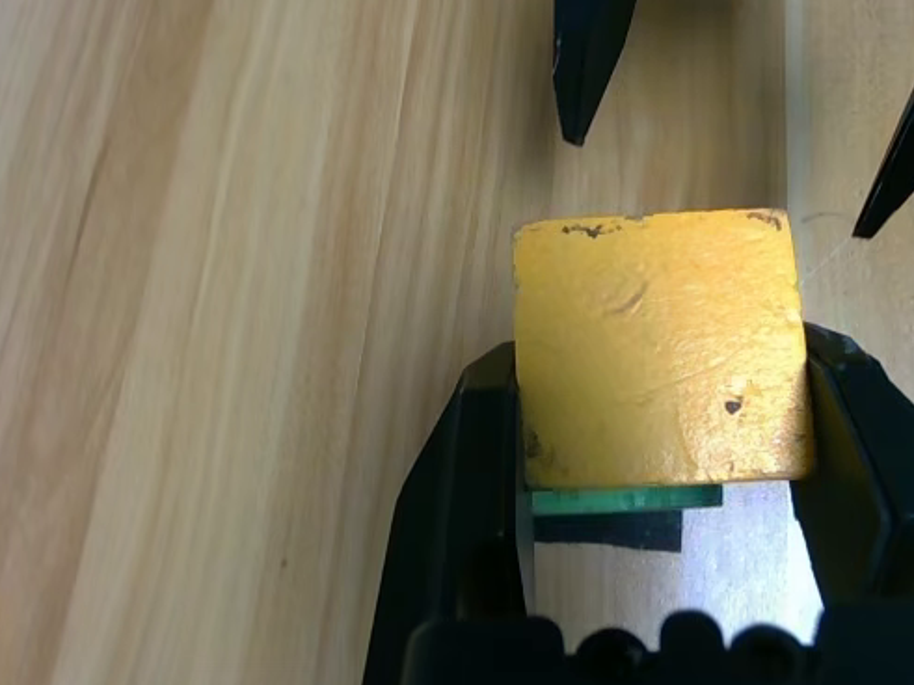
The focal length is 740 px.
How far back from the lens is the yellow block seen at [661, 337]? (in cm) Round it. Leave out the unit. 11
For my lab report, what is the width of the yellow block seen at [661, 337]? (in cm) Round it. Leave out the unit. 4
